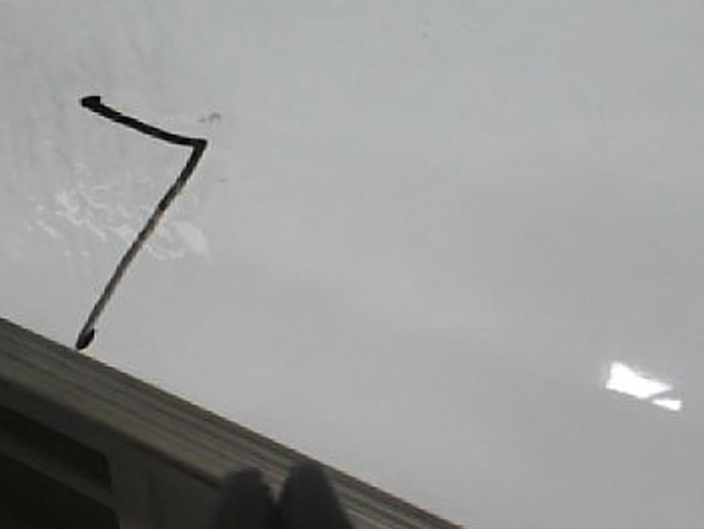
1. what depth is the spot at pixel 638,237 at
25.9 cm
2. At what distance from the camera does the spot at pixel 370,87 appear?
28.8 cm
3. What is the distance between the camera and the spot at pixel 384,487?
27.8 cm
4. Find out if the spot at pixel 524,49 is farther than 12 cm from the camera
yes
